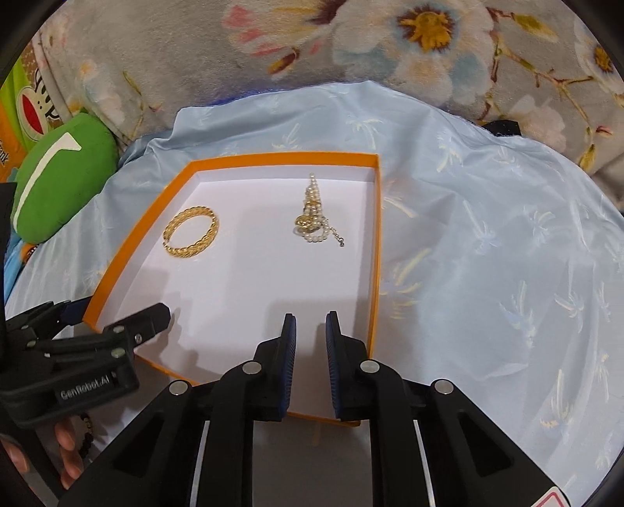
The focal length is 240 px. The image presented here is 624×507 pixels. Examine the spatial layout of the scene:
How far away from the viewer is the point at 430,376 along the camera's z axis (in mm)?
112

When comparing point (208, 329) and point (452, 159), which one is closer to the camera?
point (208, 329)

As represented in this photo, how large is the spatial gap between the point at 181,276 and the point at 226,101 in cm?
29.7

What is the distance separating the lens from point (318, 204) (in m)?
0.193

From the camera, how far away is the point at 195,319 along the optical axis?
0.150 meters

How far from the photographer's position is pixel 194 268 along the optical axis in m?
0.178

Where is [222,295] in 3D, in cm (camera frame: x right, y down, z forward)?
(-6.4, 2.3, 16.1)

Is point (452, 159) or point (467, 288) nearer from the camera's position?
point (467, 288)

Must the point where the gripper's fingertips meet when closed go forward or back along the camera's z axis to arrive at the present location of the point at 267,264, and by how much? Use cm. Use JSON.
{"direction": "forward", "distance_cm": 4.4}

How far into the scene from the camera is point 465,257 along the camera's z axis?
15.1 centimetres

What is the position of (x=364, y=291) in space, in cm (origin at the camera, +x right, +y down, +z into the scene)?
(3.2, 1.9, 15.0)

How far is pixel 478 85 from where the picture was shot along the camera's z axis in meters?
0.204

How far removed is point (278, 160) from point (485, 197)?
20.3 centimetres

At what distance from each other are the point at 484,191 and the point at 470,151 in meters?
0.051

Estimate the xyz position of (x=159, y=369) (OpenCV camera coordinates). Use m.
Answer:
(-0.100, 0.070, 0.121)

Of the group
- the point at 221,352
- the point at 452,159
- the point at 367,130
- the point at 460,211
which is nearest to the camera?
the point at 221,352

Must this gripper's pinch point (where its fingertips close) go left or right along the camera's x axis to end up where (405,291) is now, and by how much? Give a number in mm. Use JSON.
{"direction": "right", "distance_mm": 56}

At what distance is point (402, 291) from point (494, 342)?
7.4 centimetres

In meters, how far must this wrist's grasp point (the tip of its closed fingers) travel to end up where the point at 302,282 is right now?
0.041

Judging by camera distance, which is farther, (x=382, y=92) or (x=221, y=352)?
(x=382, y=92)

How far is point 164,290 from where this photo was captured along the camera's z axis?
0.547 ft

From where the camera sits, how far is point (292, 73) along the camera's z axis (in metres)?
0.260

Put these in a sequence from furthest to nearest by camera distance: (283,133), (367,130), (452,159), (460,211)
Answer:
(283,133)
(367,130)
(452,159)
(460,211)

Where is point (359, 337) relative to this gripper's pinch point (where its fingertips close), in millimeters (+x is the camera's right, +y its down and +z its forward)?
(25, 7, 2)

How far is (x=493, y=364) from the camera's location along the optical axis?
0.353 feet

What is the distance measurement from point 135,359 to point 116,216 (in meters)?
0.222

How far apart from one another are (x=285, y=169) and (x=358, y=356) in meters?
0.195
